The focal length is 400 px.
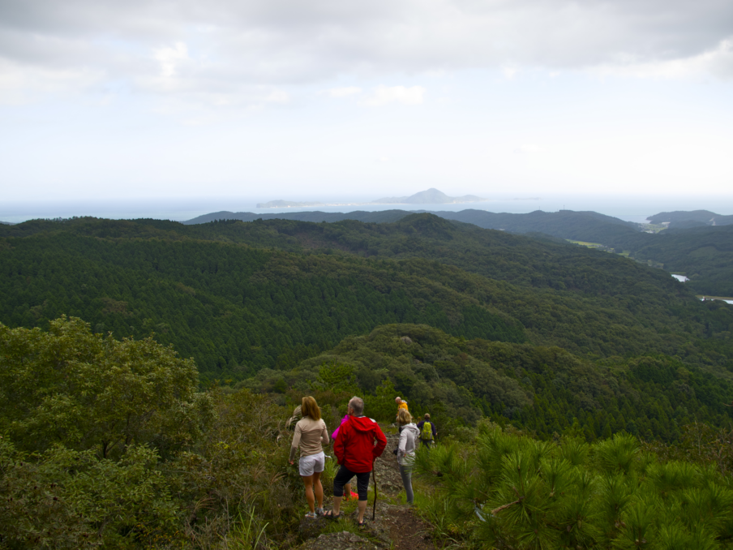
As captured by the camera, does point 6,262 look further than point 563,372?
Yes

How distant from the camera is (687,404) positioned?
55524mm

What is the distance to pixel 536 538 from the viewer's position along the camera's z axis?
342cm

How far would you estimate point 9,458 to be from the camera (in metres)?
6.15

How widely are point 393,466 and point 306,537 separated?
4.81 metres

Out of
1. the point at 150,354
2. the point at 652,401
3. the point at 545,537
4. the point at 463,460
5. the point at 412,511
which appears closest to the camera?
the point at 545,537

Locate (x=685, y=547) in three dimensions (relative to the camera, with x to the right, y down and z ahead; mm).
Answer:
(2271, 1945, 2742)

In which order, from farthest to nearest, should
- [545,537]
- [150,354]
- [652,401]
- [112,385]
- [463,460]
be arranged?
[652,401] > [150,354] > [112,385] > [463,460] > [545,537]

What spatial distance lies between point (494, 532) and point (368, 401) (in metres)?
19.2

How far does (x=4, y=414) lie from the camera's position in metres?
10.6

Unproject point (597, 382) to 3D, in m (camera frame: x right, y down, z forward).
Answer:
(32.77, 15.33, 55.12)

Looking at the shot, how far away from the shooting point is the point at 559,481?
137 inches

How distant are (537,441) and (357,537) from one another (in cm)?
315

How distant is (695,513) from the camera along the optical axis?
3439mm

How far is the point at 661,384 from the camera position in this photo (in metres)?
58.3

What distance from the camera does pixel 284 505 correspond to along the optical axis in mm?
6755

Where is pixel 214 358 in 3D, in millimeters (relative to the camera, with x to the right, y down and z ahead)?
(-24695, 13702, 65558)

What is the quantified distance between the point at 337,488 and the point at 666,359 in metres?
78.9

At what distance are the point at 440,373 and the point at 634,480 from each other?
45.5 metres

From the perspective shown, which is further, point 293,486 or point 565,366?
point 565,366

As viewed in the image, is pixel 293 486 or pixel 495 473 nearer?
pixel 495 473

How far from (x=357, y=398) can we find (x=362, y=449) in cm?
73

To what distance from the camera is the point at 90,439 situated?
1049cm
